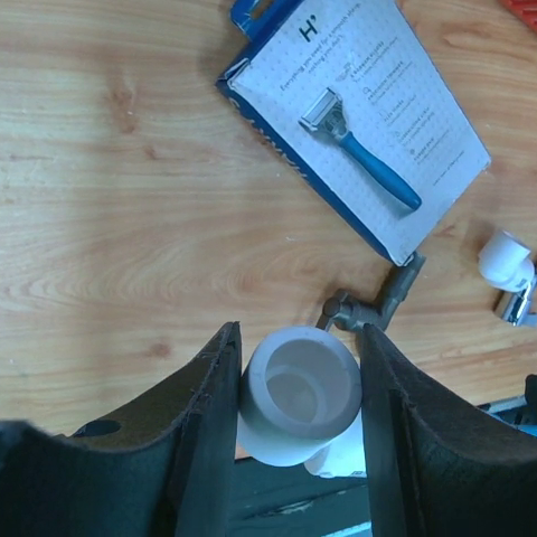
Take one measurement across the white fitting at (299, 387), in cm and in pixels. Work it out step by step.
True size: about 3.8 cm
Opposite edges: (299, 327), (299, 463)
Apparent size = 463 - 327 = 136 px
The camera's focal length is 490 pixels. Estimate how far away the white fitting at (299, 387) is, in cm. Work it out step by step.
Depth = focal length * true size / apparent size = 490 * 3.8 / 136 = 13.7 cm
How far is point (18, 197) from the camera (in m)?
0.282
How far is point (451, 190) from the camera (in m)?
0.377
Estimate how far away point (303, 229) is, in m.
0.371
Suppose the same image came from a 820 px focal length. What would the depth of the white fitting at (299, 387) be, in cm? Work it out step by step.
Depth = focal length * true size / apparent size = 820 * 3.8 / 136 = 22.9 cm
